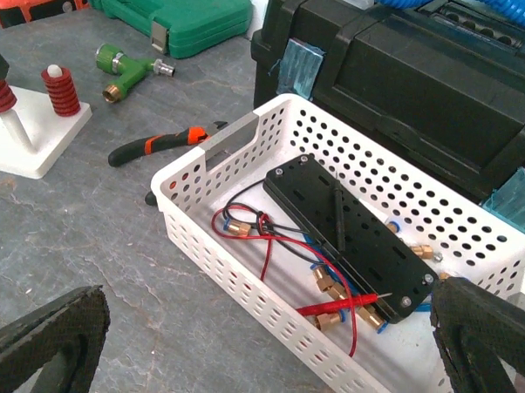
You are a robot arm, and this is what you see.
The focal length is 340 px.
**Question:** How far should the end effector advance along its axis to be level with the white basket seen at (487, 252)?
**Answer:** 7.8in

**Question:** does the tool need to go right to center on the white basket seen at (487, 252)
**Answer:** yes

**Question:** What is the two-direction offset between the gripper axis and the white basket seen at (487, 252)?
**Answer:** 8.7in to the right; 5.4in down

